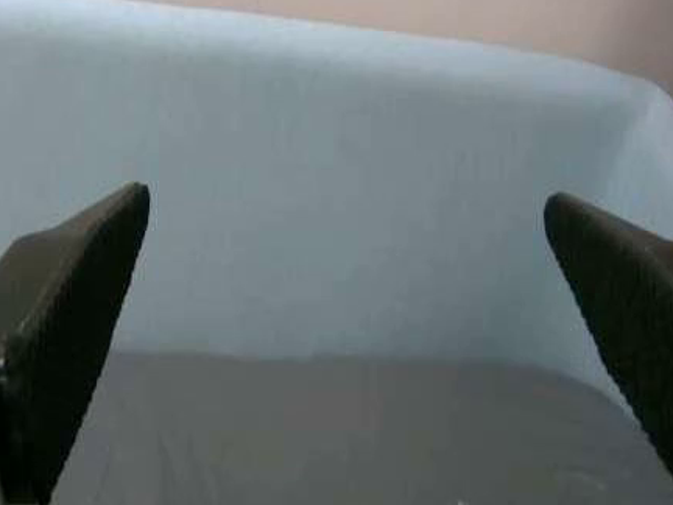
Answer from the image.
### How far does the surface at <228, 437> sit from the surface at <426, 374>?
[a] 521 mm
[b] 321 mm
[c] 198 mm
b

### How far is the surface at <228, 437> from me, looking through this camera?
[a] 669 mm
[b] 1256 mm
a

### For the log: distance between the surface at <139, 312> and the surface at <633, 200>?
[a] 765 mm
[b] 3867 mm
[c] 1313 mm
[d] 2254 mm
a

### Depth estimate for the surface at <426, 374>, please.
[a] 816 mm
[b] 500 mm
a

### Distance from camera to the surface at <139, 312>: does it exceed 350 mm?
[a] Yes
[b] No
a

### Let me know the depth of the surface at <424, 98>.
[a] 741 mm
[b] 352 mm
a

### What's the spatial distance between the surface at <144, 25> and the surface at <424, 98>?
[a] 404 mm
[b] 202 mm
a

